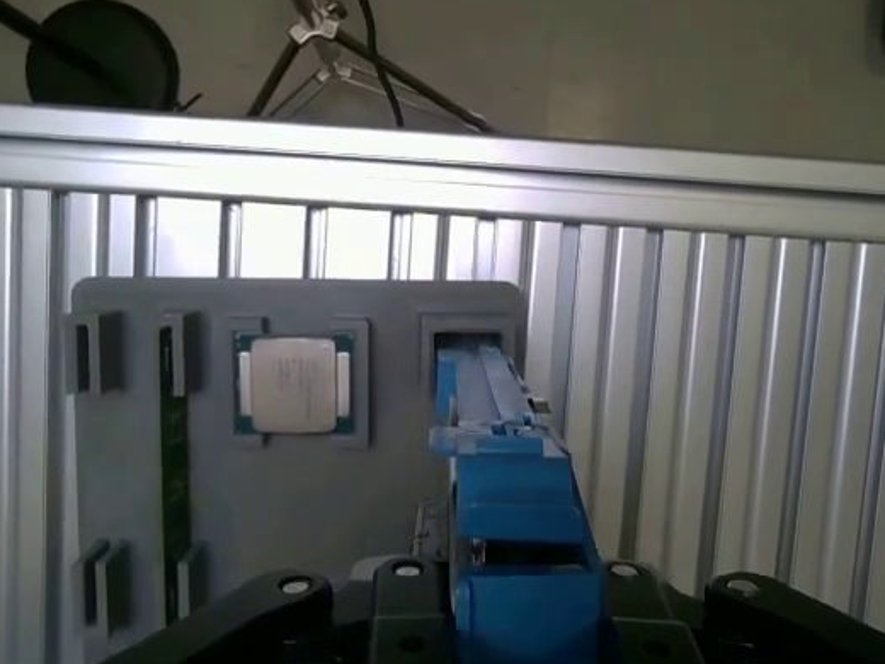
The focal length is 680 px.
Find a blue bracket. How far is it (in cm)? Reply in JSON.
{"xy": [525, 567], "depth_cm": 10.8}
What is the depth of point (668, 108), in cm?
111.5
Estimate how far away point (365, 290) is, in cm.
30.8
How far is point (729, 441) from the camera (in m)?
0.323
